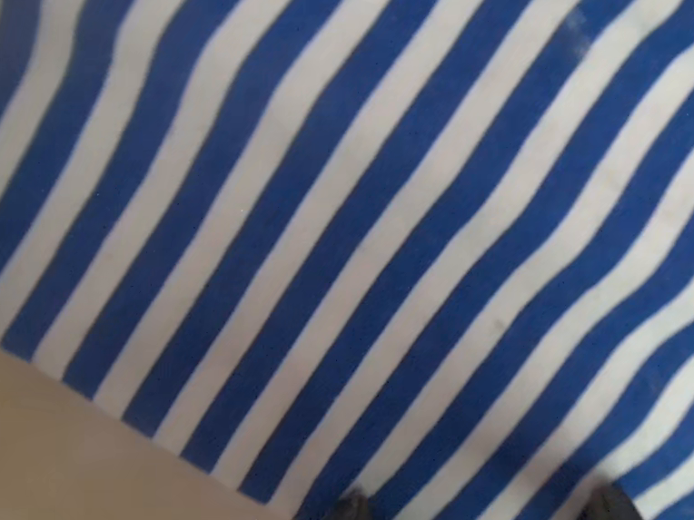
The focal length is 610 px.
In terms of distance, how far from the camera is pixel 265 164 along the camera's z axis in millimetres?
84

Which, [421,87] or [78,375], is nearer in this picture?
[421,87]

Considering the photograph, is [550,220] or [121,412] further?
[121,412]

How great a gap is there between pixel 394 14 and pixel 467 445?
0.059 metres

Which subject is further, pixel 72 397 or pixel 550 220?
pixel 72 397

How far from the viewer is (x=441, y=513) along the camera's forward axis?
0.097m

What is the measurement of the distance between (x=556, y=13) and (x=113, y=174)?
0.061m

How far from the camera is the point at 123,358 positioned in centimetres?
10.1

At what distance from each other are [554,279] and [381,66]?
0.036 meters

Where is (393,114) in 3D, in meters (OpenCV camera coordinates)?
(0.006, -0.018, 0.078)

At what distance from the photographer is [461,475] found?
3.71 inches

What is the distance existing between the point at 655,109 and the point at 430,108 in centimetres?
2.9

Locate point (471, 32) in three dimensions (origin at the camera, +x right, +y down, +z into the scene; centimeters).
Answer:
(1.6, -2.6, 7.1)

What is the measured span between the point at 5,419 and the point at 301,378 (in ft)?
0.162

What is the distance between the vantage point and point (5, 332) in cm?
10.3

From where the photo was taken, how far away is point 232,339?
9.6 cm

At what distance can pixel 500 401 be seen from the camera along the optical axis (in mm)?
89

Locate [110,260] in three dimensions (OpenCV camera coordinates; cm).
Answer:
(-3.2, -0.1, 9.5)

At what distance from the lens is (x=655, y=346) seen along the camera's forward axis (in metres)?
0.082

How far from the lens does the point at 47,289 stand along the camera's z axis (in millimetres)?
98
